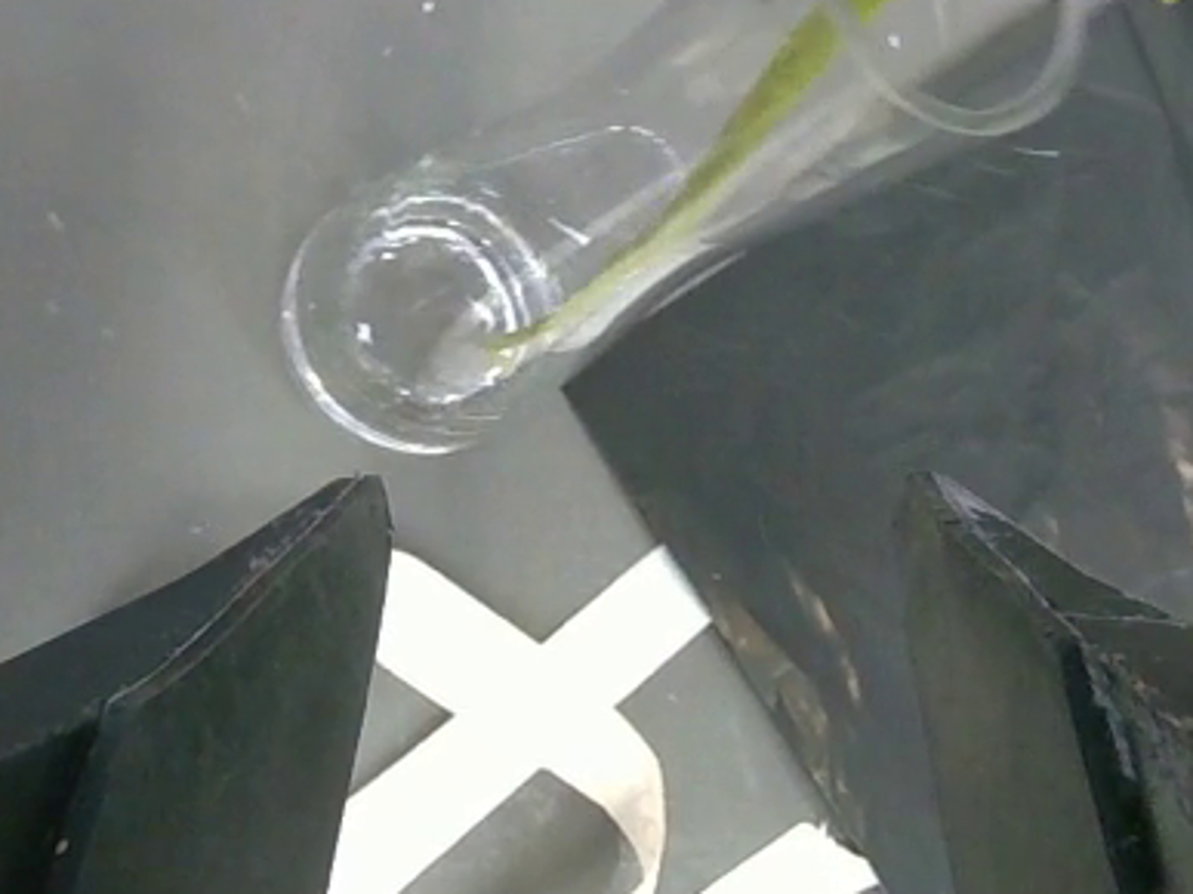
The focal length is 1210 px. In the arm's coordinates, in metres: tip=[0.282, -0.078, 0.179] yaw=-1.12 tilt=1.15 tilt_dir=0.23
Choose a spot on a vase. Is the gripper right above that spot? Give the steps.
Vase: pixel (451, 294)
Going straight down, the gripper lands at: (352, 569)
Error right in the image ≈ 0.021 m
Error up in the image ≈ 0.070 m
Image right, in the arm's axes = (cos(yaw), sin(yaw)) = (cos(-1.12), sin(-1.12)) = (0.436, -0.900)
Image up, in the arm's axes = (-sin(yaw), cos(yaw)) = (0.900, 0.436)
Move = error right × image right + error up × image up = 0.021 × (0.436, -0.900) + 0.070 × (0.900, 0.436) = (0.072, 0.012) m
Target = tip + move = (0.282, -0.078) + (0.072, 0.012) = (0.354, -0.066) m
Length of the move = √(0.072² + 0.012²) = 0.073 m
Lined up (within 0.02 m)? 0.073 ≥ 0.02, so no
